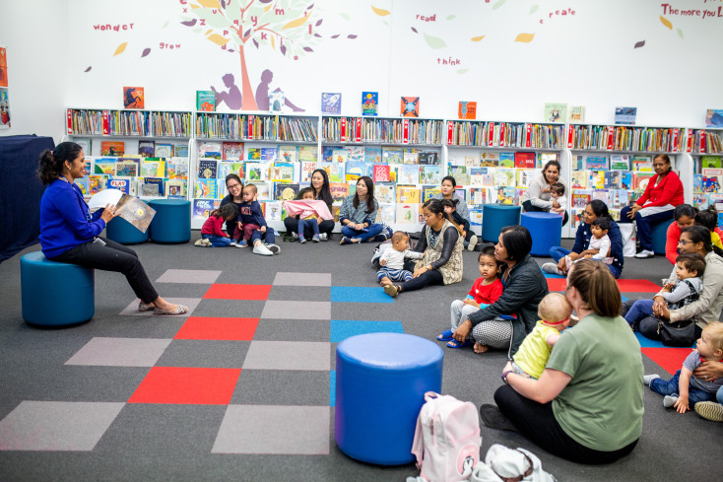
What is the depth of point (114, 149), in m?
8.820
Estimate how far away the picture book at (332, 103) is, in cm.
879.7
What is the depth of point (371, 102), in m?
8.789
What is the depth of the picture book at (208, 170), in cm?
878.1
